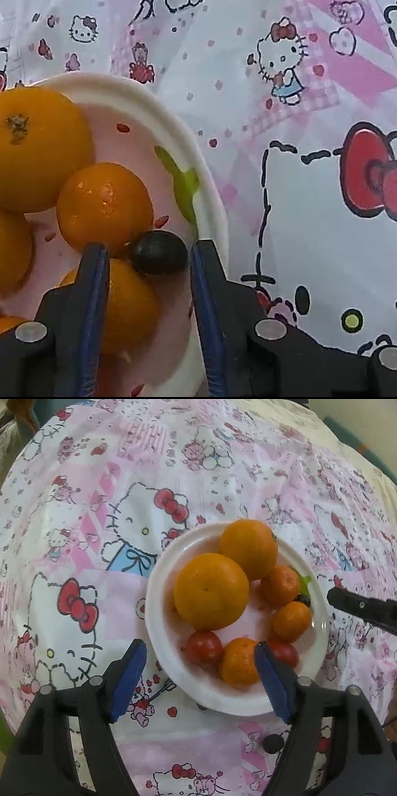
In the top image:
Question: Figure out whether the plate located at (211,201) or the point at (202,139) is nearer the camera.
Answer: The plate located at (211,201) is closest.

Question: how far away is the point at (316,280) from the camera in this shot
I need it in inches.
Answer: Approximately 5.3 inches.

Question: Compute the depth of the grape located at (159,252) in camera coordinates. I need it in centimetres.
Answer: Roughly 15.8 centimetres from the viewpoint.

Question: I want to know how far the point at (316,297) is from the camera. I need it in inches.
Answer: I'd say 5.3 inches.

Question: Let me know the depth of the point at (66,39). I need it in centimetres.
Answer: Roughly 21.6 centimetres from the viewpoint.

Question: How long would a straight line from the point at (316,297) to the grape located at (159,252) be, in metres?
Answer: I'd say 0.062 metres.

